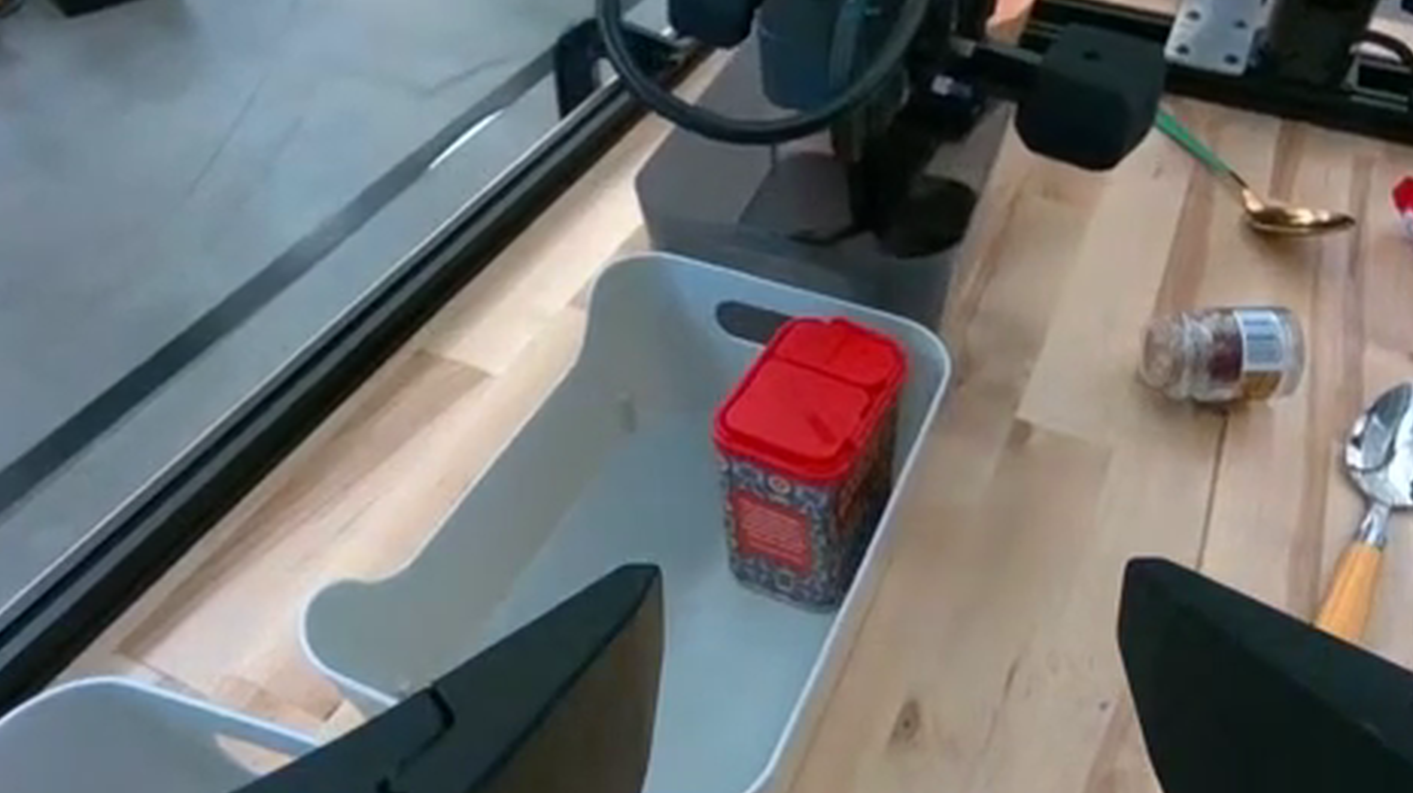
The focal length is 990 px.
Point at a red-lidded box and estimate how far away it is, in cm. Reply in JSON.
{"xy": [803, 432], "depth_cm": 30.8}
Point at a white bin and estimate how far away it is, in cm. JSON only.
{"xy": [594, 499], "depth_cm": 39.4}
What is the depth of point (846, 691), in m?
0.344
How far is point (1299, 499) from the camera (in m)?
0.406
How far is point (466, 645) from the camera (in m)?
0.344
